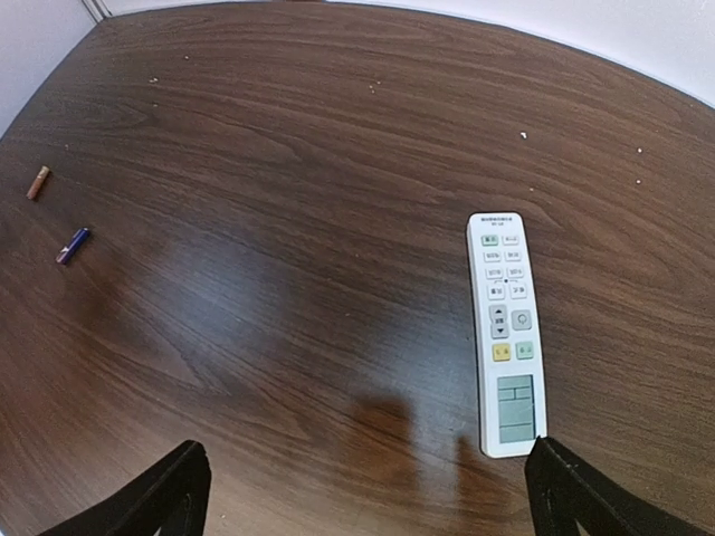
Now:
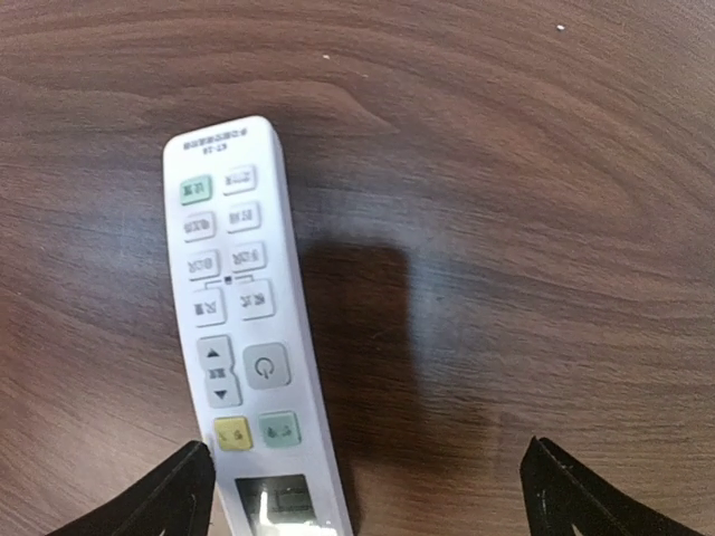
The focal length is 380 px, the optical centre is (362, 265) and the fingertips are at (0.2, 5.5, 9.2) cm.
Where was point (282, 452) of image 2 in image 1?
[524, 362]
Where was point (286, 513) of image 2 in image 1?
[517, 401]
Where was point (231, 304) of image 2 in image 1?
[508, 291]
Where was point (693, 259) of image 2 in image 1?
[706, 305]
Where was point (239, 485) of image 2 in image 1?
[499, 381]
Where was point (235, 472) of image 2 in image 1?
[498, 373]
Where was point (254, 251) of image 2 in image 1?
[519, 269]
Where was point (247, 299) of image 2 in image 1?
[516, 289]
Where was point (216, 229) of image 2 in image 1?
[501, 258]
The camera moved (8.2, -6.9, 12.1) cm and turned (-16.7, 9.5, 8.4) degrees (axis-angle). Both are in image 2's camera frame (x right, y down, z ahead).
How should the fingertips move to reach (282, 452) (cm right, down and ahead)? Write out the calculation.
In image 1: (524, 362)
Lens distortion: significant, but it mostly cancels in the depth
Corrected for the turn = (524, 362) rotated by (16.7, -9.5, -8.4) degrees = (455, 229)
Shift in y = 229 - 452 = -223 px
Pixels from centre = 229 - 265 = -36 px
Depth = (focal length * move down - pixels from centre * move ahead) / shift = (380 * (-6.9) - (-36) * 12.1) / (-223) = (-2622 - (-435.6)) / (-223) = -2186.4 / (-223) = 9.8 cm
Right of the camera ≈ -2.3 cm
Down from the camera ≈ 5.3 cm
Offset = (right, down, depth) - fingertips = (-2.3, 5.3, 9.8) - (0.2, 5.5, 9.2) = (-2.5, -0.2, 0.6) cm
Is that point where the fingertips would close? maybe
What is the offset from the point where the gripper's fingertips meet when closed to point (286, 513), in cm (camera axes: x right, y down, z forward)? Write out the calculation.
In image 1: (517, 401)
Lens distortion: too large to triangulate
Depth ≈ 9.2 cm
Right of the camera ≈ -2.2 cm
Down from the camera ≈ 7.1 cm
Offset = (right, down, depth) - fingertips = (-2.2, 7.1, 9.2) - (0.2, 5.5, 9.2) = (-2.4, 1.6, 0.0) cm
Is that point where the fingertips would close? maybe
